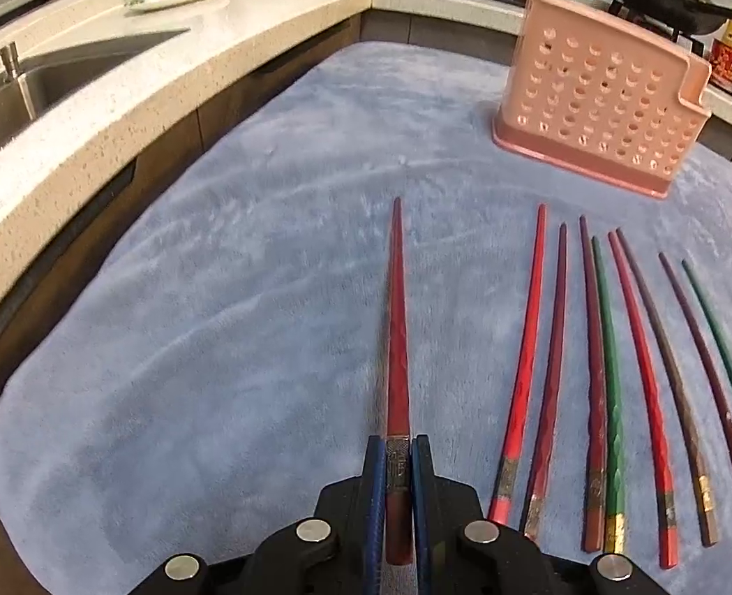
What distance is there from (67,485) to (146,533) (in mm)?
49

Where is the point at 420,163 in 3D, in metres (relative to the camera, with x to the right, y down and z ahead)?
(0.041, -0.104, 0.321)

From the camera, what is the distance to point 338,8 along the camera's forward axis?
0.55 m

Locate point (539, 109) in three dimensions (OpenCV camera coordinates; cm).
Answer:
(14.2, -16.2, 31.9)

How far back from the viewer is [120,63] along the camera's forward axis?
1.143 ft

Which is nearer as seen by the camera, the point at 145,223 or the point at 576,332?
the point at 576,332

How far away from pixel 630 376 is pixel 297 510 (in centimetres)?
19.1

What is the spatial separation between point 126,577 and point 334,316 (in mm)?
163

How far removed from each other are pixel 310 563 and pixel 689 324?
29.4cm

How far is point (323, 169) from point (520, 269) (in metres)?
0.16

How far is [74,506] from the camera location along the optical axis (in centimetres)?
14.5

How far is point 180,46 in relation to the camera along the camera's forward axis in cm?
37.0

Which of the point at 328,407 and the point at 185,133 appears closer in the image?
the point at 328,407

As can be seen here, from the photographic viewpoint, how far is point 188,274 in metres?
0.23

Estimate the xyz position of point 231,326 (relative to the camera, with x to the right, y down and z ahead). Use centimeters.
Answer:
(-6.9, 1.4, 21.2)

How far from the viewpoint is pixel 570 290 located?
24.6cm

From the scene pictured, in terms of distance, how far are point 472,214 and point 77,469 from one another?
27.8 centimetres

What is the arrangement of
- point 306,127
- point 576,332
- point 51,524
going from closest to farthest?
point 51,524, point 576,332, point 306,127

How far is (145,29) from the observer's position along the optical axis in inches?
18.17

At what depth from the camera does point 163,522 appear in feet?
0.49

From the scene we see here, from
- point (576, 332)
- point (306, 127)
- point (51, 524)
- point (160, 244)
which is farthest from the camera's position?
point (306, 127)

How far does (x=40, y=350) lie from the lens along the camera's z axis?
0.608 ft

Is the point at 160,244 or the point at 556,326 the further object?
the point at 160,244
